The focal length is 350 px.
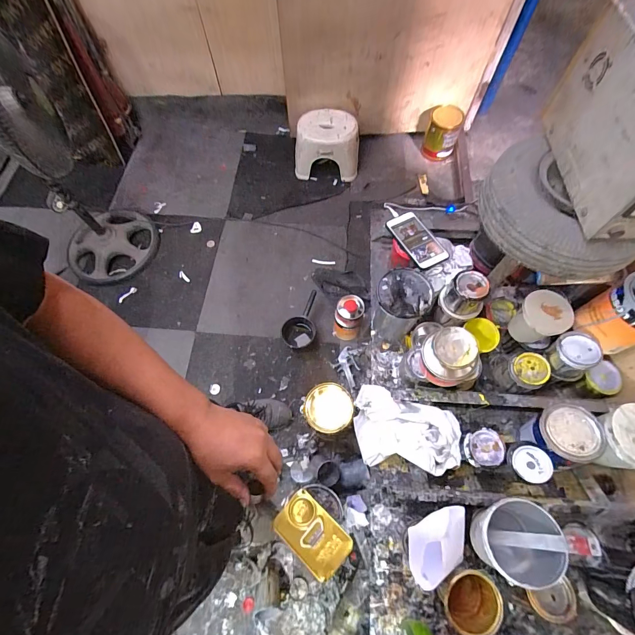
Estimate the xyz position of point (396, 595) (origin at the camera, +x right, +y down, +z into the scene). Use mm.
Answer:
(147, 518, 645)

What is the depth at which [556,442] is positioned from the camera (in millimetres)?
619

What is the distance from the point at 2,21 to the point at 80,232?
82.7 cm

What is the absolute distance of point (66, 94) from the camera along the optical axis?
1.575 meters

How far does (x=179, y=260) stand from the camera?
1614 mm

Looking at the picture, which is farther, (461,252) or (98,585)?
(461,252)

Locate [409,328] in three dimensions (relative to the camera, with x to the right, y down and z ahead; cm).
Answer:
(21.7, 2.7, 82.1)

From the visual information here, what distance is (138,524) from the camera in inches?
11.58

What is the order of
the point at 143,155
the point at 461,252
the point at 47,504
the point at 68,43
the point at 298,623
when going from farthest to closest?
the point at 143,155
the point at 68,43
the point at 298,623
the point at 461,252
the point at 47,504

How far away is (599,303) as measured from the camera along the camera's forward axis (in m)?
0.659

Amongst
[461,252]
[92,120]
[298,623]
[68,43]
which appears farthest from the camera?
[92,120]

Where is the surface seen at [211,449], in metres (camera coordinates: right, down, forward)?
(-0.129, 0.160, 0.421)

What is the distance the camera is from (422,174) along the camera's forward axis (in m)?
1.761

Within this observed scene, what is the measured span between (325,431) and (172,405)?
2.449 feet

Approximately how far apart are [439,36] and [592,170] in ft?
4.736

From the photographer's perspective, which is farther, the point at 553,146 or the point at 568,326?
the point at 568,326

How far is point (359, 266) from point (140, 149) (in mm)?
1486

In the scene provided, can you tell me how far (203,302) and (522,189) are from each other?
1.303 m

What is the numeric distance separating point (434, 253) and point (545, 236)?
32.5 centimetres

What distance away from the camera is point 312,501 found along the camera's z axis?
80.7cm

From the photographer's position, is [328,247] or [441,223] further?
[328,247]

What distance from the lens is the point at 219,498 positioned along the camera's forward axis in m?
0.547

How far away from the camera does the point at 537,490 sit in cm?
70.9
